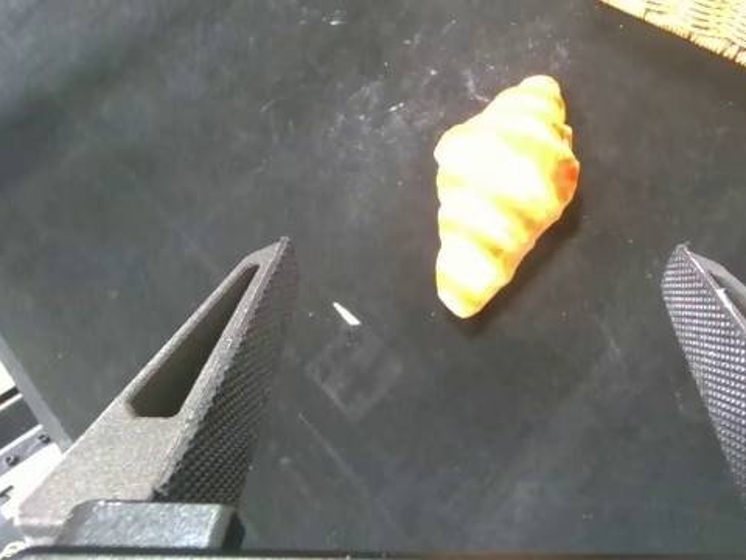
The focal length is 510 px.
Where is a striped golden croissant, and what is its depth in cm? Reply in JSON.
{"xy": [505, 179], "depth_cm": 27.2}
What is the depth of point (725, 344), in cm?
10.5
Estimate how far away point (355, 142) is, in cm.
35.6
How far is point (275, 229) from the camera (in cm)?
35.1
